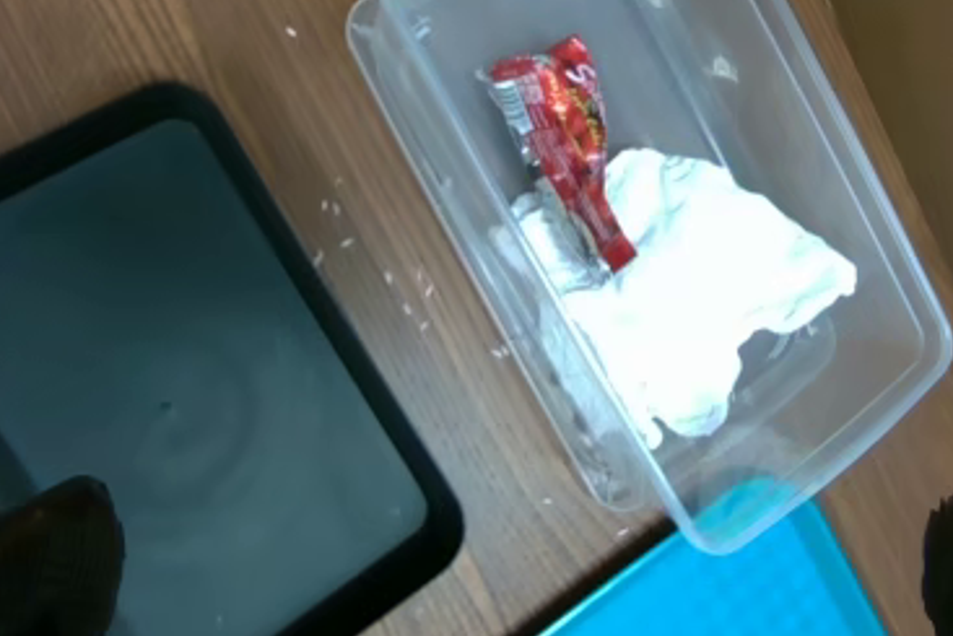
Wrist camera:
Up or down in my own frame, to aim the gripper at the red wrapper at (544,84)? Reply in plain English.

Move the gripper down.

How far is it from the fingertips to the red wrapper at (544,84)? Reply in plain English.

About 15.4 in from the red wrapper.

